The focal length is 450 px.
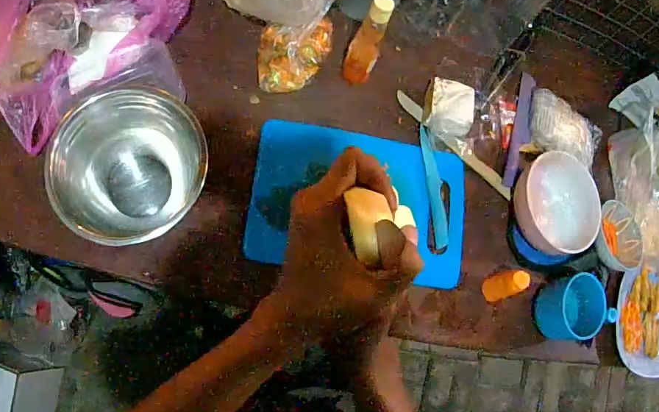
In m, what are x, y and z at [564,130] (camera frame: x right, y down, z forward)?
(0.393, -0.120, 0.667)

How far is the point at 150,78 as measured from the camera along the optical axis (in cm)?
58.3

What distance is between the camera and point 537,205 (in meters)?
0.657

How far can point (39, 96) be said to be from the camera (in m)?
0.507

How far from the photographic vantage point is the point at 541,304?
2.051 feet

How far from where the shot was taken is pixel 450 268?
0.609 meters

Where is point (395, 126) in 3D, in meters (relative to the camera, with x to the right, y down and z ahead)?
(0.100, -0.116, 0.661)

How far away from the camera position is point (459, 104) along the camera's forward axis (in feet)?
2.062

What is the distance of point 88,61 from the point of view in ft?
1.803

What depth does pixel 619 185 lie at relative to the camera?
2.315ft

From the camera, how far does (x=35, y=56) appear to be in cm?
48.1

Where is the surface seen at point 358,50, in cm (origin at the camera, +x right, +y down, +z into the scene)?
(4.5, -21.1, 59.6)
